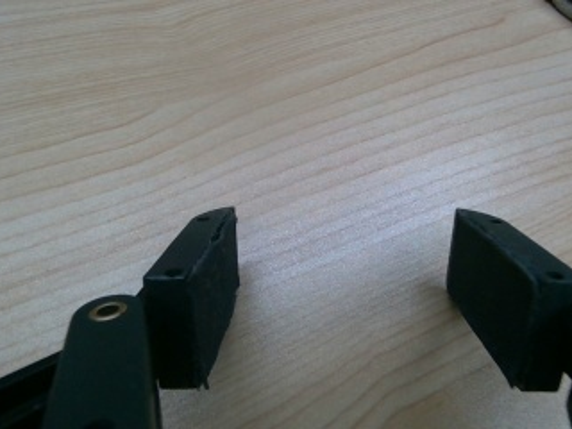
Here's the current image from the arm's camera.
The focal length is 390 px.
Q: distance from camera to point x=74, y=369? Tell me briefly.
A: Looks like 2.1in.
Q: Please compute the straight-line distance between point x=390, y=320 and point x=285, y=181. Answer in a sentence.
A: My estimate is 2.1in.
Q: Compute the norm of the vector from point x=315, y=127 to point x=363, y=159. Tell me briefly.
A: Roughly 0.8in in a straight line.
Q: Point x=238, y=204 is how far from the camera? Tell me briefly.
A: Roughly 4.7in.
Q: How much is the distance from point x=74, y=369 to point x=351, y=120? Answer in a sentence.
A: That's roughly 4.4in.
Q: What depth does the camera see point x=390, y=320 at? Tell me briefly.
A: About 3.9in from the camera.
